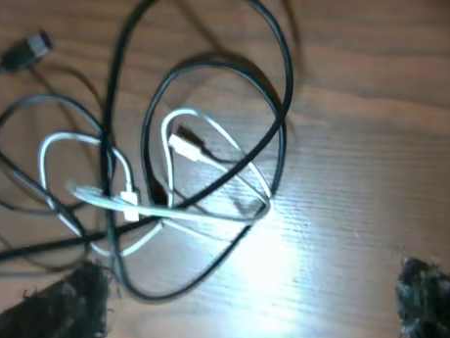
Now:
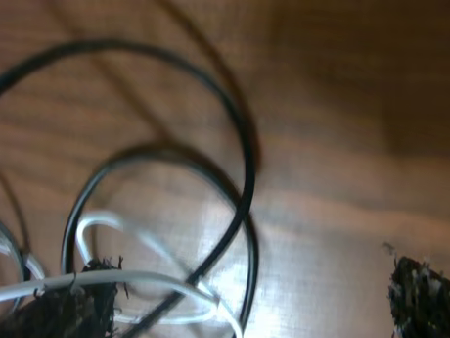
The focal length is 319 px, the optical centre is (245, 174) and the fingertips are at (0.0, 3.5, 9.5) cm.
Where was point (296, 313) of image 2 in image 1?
[313, 179]
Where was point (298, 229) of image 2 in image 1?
[316, 115]
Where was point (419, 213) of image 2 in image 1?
[404, 99]
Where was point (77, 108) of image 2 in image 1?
[148, 28]
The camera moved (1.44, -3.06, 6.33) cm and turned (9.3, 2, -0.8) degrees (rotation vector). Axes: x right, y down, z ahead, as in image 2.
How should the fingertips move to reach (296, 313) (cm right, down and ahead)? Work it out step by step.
Match in image 1: (313, 179)
Lens distortion: small
Without the rotation = (313, 179) rotated by (-9.3, -2, 0.8) degrees = (302, 232)
Parallax in y = 232 - 313 = -81 px
Pixels from centre = 232 - 174 = 58 px
Depth = (focal length * move down - pixels from centre * move ahead) / parallax = (319 * (-3.06) - 58 * 6.33) / (-81) = (-976.14 - 367.14) / (-81) = -1343.28 / (-81) = 16.6 cm
Right of the camera = (x - centre x) * depth / focal length = (296 - 245) * 16.6 / 319 = 2.7 cm
Down from the camera = (y - centre y) * depth / focal length = (313 - 174) * 16.6 / 319 = 7.2 cm
Offset = (right, down, depth) - fingertips = (2.7, 7.2, 16.6) - (0.0, 3.5, 9.5) = (2.7, 3.7, 7.1) cm
Is that point where the fingertips would close? no
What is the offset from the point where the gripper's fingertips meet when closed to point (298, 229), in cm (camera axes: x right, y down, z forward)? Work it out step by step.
Match in image 1: (316, 115)
Lens distortion: small
Without the rotation = (316, 115) rotated by (-9.3, -2, 0.8) degrees = (304, 169)
Parallax in y = 169 - 229 = -60 px
Pixels from centre = 169 - 174 = -5 px
Depth = (focal length * move down - pixels from centre * move ahead) / parallax = (319 * (-3.06) - (-5) * 6.33) / (-60) = (-976.14 - (-31.65)) / (-60) = -944.49 / (-60) = 15.7 cm
Right of the camera = (x - centre x) * depth / focal length = (298 - 245) * 15.7 / 319 = 2.6 cm
Down from the camera = (y - centre y) * depth / focal length = (229 - 174) * 15.7 / 319 = 2.7 cm
Offset = (right, down, depth) - fingertips = (2.6, 2.7, 15.7) - (0.0, 3.5, 9.5) = (2.6, -0.8, 6.2) cm
Is that point where the fingertips would close? no
